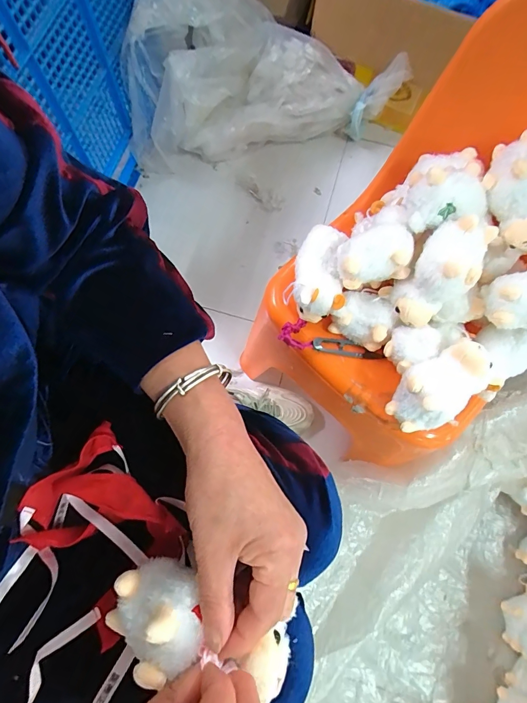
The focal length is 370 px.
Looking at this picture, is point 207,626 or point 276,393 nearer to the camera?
point 207,626

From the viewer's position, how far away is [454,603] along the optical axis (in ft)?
2.253

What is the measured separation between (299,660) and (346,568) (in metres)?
0.341

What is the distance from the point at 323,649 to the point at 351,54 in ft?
4.463

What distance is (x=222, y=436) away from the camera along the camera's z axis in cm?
25.2

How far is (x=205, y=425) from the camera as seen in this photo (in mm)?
255

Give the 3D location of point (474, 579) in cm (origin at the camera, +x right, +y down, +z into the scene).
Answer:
(40.2, 43.6, 70.6)

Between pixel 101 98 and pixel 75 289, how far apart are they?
0.676 metres

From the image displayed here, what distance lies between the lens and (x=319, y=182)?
3.061ft

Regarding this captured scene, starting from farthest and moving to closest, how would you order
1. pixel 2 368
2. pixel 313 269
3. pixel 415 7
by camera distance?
pixel 415 7, pixel 313 269, pixel 2 368

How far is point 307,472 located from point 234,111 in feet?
2.776

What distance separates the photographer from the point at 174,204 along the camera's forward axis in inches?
37.35

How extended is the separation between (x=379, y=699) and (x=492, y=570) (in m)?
0.308

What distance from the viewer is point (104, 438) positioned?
31.5 cm

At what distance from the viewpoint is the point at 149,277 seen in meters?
0.298

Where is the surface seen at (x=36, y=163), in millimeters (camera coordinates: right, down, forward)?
(-154, -128, 252)

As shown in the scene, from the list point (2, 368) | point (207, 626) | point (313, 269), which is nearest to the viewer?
point (207, 626)

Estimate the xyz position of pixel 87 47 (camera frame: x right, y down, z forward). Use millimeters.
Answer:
(-315, -546, 664)

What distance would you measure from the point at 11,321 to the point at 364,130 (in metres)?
1.041

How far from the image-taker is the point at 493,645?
659mm

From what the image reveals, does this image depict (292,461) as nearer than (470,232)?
Yes

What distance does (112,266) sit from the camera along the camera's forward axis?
0.285 metres
